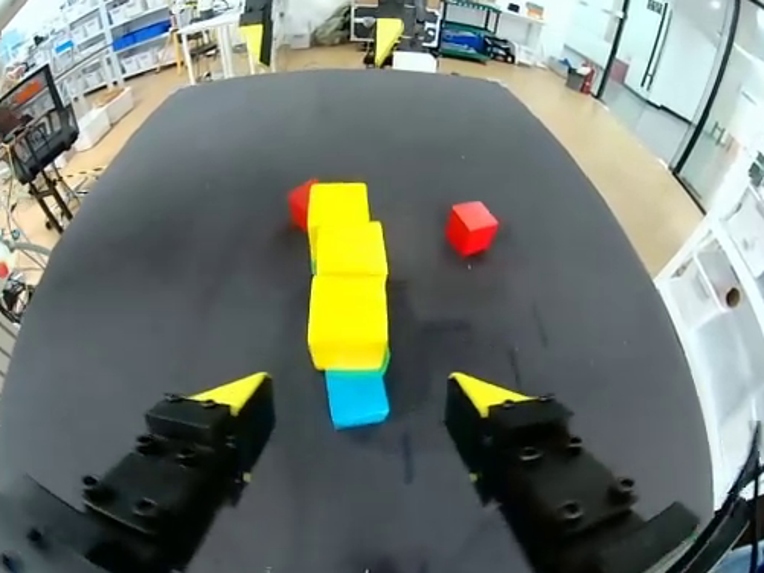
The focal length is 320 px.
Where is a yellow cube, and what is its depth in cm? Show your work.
Position in the image: (349, 308)
Opposite edges: (308, 323), (386, 323)
Apparent size = 386 - 308 = 78 px
Real size ≈ 3.1 cm
Depth = focal length · real size / apparent size = 320 · 3.1 / 78 = 12.7 cm
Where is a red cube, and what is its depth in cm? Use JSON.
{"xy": [471, 227], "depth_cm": 24.2}
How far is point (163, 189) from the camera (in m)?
0.30
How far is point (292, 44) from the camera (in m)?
3.18
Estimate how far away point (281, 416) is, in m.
0.17
